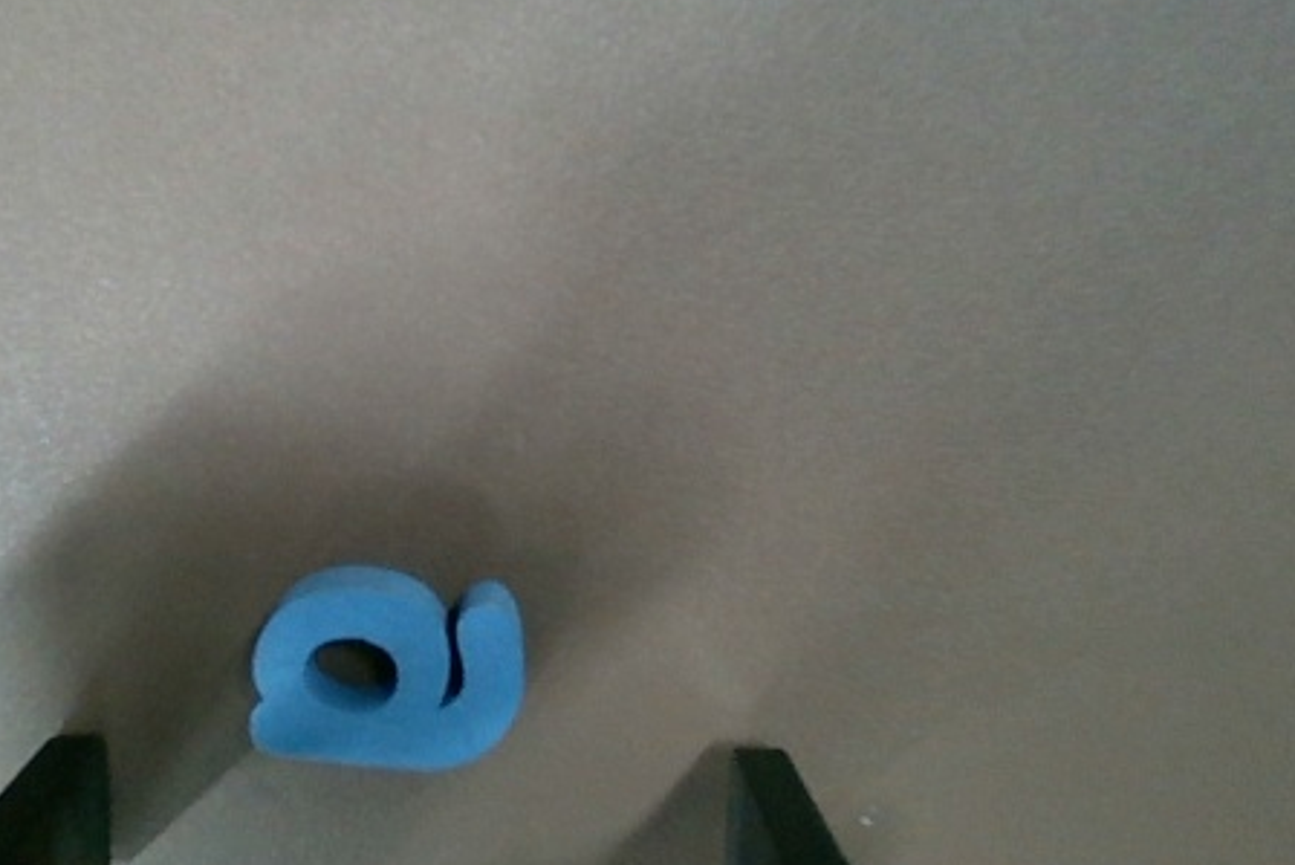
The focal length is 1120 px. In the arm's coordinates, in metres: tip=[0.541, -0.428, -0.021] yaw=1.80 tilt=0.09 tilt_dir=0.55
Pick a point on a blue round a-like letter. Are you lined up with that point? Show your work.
Blue round a-like letter: pixel (385, 681)
Going straight down, the gripper lands at: (418, 806)
Error right in the picture ≈ -0.003 m
Error up in the picture ≈ 0.027 m
Picture right, in the arm's axes = (cos(yaw), sin(yaw)) = (cos(1.80), sin(1.80)) = (-0.227, 0.974)
Picture up, in the arm's axes = (-sin(yaw), cos(yaw)) = (-0.974, -0.227)
Move = error right * picture right + error up * picture up = -0.003 * (-0.227, 0.974) + 0.027 * (-0.974, -0.227) = (-0.026, -0.009) m
Target = tip + move = (0.541, -0.428) + (-0.026, -0.009) = (0.515, -0.437) m
Length of the move = sqrt((-0.026)^2 + (-0.009)^2) = 0.028 m
Lined up (within 0.02 m)? 0.028 >= 0.02, so no
